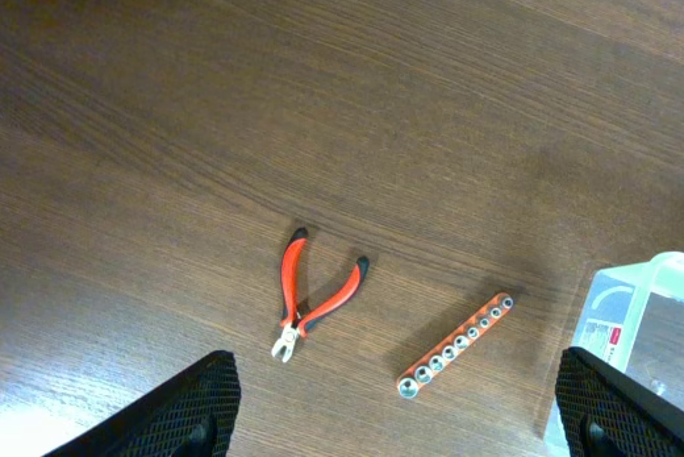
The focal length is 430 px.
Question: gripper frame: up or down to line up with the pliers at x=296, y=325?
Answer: Down.

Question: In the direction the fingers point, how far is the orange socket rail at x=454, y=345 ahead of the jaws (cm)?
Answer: 21 cm.

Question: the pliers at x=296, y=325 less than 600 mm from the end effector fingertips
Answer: Yes.

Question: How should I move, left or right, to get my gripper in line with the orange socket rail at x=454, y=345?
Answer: Right.

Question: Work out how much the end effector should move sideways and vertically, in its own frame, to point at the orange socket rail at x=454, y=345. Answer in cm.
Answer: Right by 5 cm, down by 18 cm.

